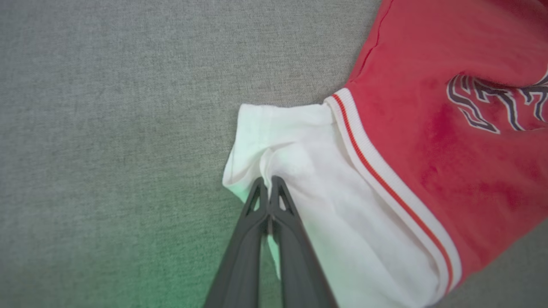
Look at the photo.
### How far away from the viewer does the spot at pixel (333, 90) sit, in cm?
Roughly 12.8 centimeters

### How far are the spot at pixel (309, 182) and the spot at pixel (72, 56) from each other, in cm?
Roughly 15.5 centimeters

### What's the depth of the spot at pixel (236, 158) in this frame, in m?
Roughly 0.107 meters

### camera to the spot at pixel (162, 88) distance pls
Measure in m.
Roughly 0.117 meters

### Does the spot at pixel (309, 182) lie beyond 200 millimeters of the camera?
No

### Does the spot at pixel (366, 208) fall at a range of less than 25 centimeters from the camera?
Yes

